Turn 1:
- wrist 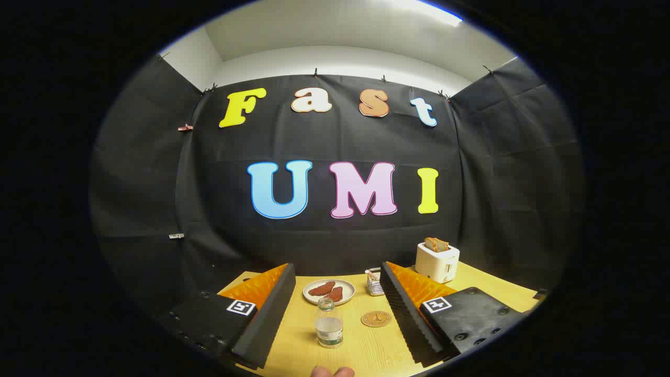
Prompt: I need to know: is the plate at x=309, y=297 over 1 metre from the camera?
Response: No

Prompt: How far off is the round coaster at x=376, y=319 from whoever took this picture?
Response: 0.378 metres

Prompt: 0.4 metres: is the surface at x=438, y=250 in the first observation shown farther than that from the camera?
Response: Yes

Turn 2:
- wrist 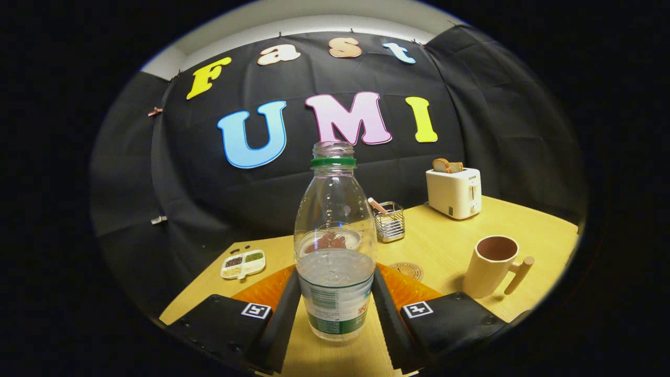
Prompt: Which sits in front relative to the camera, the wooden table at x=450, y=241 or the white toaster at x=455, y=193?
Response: The wooden table

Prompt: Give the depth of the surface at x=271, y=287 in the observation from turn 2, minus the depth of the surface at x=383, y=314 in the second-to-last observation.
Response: -0.300 metres

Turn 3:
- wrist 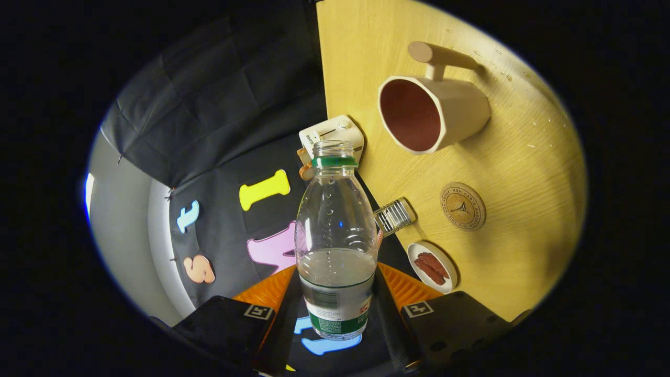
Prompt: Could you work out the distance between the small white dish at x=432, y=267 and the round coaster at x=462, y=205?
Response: 0.207 metres

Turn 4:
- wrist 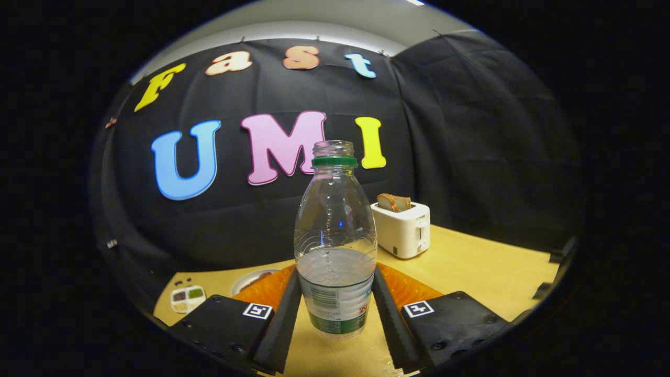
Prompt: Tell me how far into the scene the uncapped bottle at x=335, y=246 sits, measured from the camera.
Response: 0.100 metres

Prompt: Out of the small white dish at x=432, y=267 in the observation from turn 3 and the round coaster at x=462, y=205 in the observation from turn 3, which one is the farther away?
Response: The small white dish

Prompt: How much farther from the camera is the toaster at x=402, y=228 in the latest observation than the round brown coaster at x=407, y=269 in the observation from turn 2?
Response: 0.131 metres

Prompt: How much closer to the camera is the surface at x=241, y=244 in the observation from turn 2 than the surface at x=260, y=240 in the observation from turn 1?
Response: 0.117 metres

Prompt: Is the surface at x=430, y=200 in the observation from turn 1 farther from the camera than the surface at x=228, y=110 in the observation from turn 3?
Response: Yes

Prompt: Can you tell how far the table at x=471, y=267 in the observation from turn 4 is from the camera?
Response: 0.323 metres

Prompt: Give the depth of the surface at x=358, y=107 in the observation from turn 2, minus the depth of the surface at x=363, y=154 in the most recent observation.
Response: -0.112 metres

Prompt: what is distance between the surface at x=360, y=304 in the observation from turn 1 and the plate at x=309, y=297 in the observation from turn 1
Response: 0.190 metres

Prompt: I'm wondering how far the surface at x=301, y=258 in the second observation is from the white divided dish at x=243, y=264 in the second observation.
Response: 0.443 metres

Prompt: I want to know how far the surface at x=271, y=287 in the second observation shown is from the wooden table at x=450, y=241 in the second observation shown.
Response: 0.432 metres

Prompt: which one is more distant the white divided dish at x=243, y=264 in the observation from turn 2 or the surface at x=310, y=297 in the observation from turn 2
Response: The white divided dish at x=243, y=264 in the observation from turn 2

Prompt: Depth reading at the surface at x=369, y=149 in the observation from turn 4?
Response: 0.792 metres

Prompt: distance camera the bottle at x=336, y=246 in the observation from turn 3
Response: 0.100 metres

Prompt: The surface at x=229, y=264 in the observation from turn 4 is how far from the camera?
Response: 0.501 metres

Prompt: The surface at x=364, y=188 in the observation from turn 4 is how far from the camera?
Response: 0.775 metres

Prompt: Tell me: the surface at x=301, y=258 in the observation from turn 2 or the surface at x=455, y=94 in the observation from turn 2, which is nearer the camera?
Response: The surface at x=301, y=258 in the observation from turn 2

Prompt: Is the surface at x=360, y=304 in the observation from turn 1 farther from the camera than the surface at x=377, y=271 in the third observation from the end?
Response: Yes

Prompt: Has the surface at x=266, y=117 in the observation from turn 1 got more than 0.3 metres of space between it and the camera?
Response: Yes

